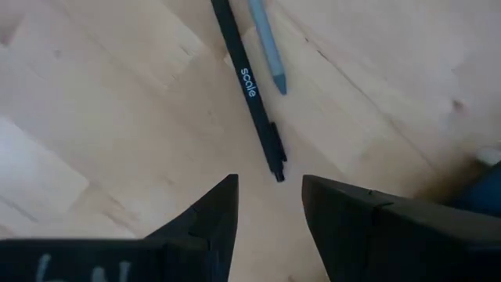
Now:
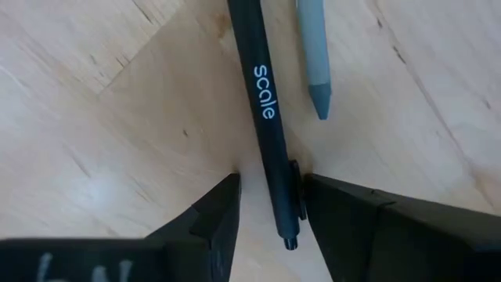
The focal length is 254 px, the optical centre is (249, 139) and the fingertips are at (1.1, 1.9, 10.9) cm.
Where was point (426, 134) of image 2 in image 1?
[353, 100]
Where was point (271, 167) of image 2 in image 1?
[257, 125]
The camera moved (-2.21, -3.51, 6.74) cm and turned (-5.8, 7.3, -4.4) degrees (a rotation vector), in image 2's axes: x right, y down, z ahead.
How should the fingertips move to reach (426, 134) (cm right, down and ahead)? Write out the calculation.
In image 1: (353, 100)
Lens distortion: small
Without the rotation = (353, 100) rotated by (5.8, -7.3, 4.4) degrees = (322, 82)
Disparity in x = 322 − 426 = -104 px
Pixels from centre = 322 − 249 = 73 px
Depth = (focal length × move right − pixels from centre × move ahead) / disparity = (254 × (-2.21) − 73 × 6.74) / (-104) = (-561.34 − 492.02) / (-104) = -1053.36 / (-104) = 10.1 cm
Right of the camera = (x − centre x) × depth / focal length = (426 − 249) × 10.1 / 254 = 7.0 cm
Down from the camera = (y − centre y) × depth / focal length = (134 − 139) × 10.1 / 254 = -0.2 cm
Offset = (right, down, depth) − fingertips = (7.0, -0.2, 10.1) − (1.1, 1.9, 10.9) = (5.9, -2.1, -0.8) cm
Between the fingers? no
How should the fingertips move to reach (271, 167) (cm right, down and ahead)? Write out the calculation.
In image 1: (257, 125)
Lens distortion: small
Without the rotation = (257, 125) rotated by (5.8, -7.3, 4.4) degrees = (227, 98)
Disparity in y = 98 − 167 = -69 px
Pixels from centre = 98 − 139 = -41 px
Depth = (focal length × move down − pixels from centre × move ahead) / disparity = (254 × (-3.51) − (-41) × 6.74) / (-69) = (-891.54 − (-276.34)) / (-69) = -615.2 / (-69) = 8.9 cm
Right of the camera = (x − centre x) × depth / focal length = (271 − 249) × 8.9 / 254 = 0.8 cm
Down from the camera = (y − centre y) × depth / focal length = (167 − 139) × 8.9 / 254 = 1.0 cm
Offset = (right, down, depth) − fingertips = (0.8, 1.0, 8.9) − (1.1, 1.9, 10.9) = (-0.3, -0.9, -2.0) cm
Between the fingers? maybe
